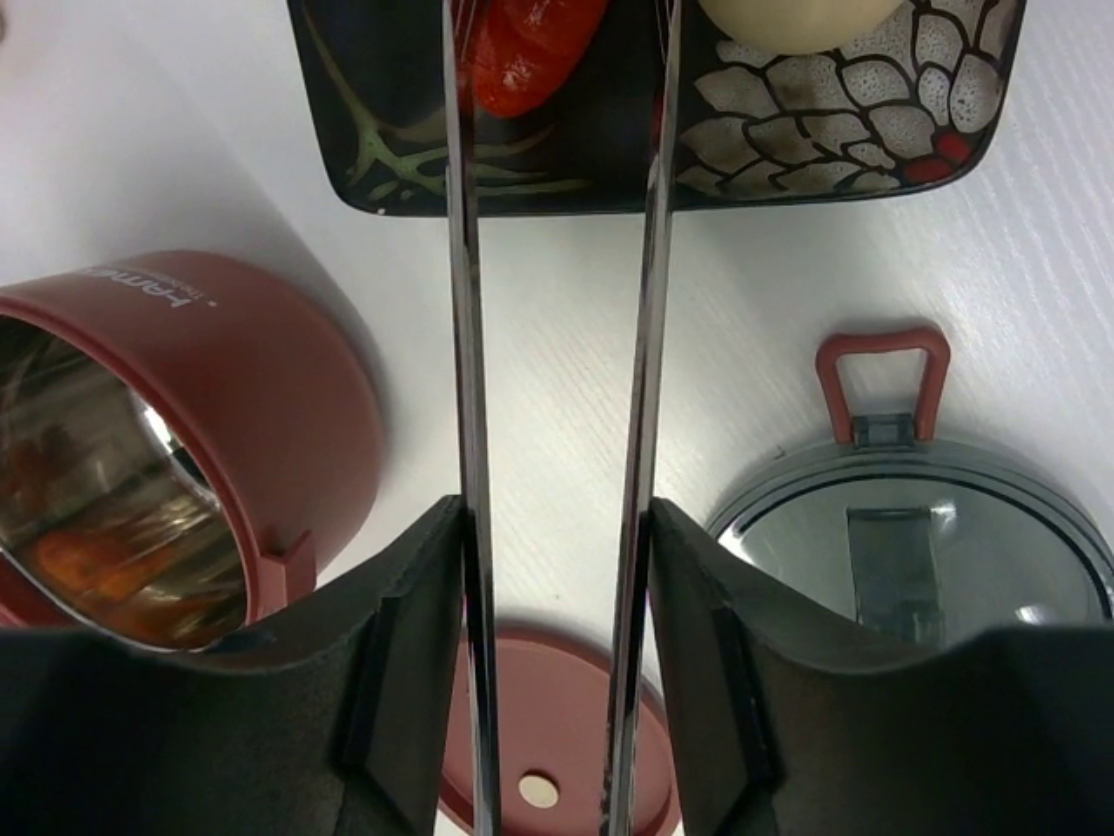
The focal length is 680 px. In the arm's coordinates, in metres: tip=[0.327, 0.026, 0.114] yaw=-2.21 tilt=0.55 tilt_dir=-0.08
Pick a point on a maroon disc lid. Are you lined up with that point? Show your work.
Maroon disc lid: pixel (550, 678)
Going straight down, the gripper lands at: (644, 378)
Gap right in the picture ≈ -0.041 m
Gap up in the picture ≈ -0.155 m
Picture right, in the arm's axes = (cos(yaw), sin(yaw)) = (cos(-2.21), sin(-2.21)) = (-0.597, -0.803)
Picture up, in the arm's axes = (-sin(yaw), cos(yaw)) = (0.803, -0.597)
Move = gap right × picture right + gap up × picture up = -0.041 × (-0.597, -0.803) + (-0.155) × (0.803, -0.597) = (-0.100, 0.125) m
New position = tip + move = (0.327, 0.026) + (-0.100, 0.125) = (0.227, 0.151) m
Length of the move = √((-0.100)² + 0.125²) = 0.160 m
Lined up (within 0.02 m)? 0.160 ≥ 0.02, so no
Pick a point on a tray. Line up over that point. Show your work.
Tray: pixel (888, 114)
Going straight down, the gripper lands at: (644, 378)
Gap right in the picture ≈ 0.063 m
Gap up in the picture ≈ 0.080 m
Picture right, in the arm's axes = (cos(yaw), sin(yaw)) = (cos(-2.21), sin(-2.21)) = (-0.597, -0.803)
Picture up, in the arm's axes = (-sin(yaw), cos(yaw)) = (0.803, -0.597)
Move = gap right × picture right + gap up × picture up = 0.063 × (-0.597, -0.803) + 0.080 × (0.803, -0.597) = (0.027, -0.098) m
New position = tip + move = (0.327, 0.026) + (0.027, -0.098) = (0.354, -0.072) m
Length of the move = √(0.027² + (-0.098)²) = 0.102 m
Already lined up (within 0.02 m)? 0.102 ≥ 0.02, so no
